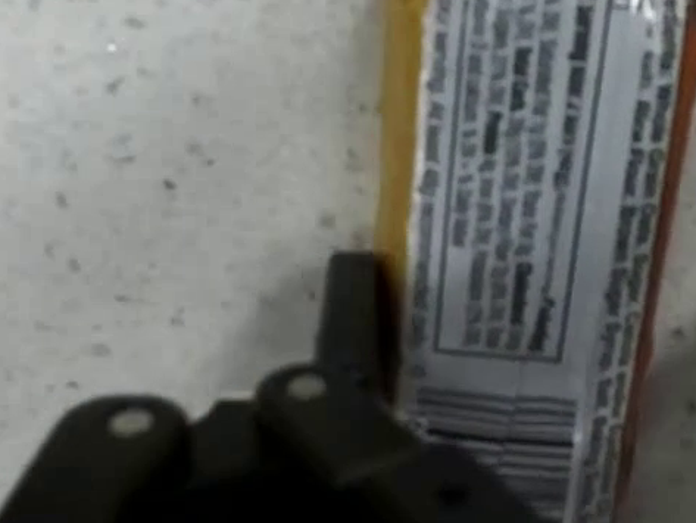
Guess how far the silver-backed snack bar @ (545,151) is from the lens. Use inches. Reply in plain English.
Answer:
The silver-backed snack bar @ (545,151) is at a depth of 5.5 inches.
If I'm looking through this camera, how far away is the surface at (414,469), in inches? Reply in plain English.
Answer:
Seen from the camera, the surface at (414,469) lies at a depth of 3.9 inches.
If I'm looking through this camera, how far away is the surface at (662,170), in inches? Reply in plain English.
Answer:
The camera sees the surface at (662,170) at a depth of 5.5 inches.
From where this photo was taken, how far away is the surface at (21,252), in inches? Reply in plain English.
Answer:
From the viewpoint of this photo, the surface at (21,252) is 6.9 inches away.
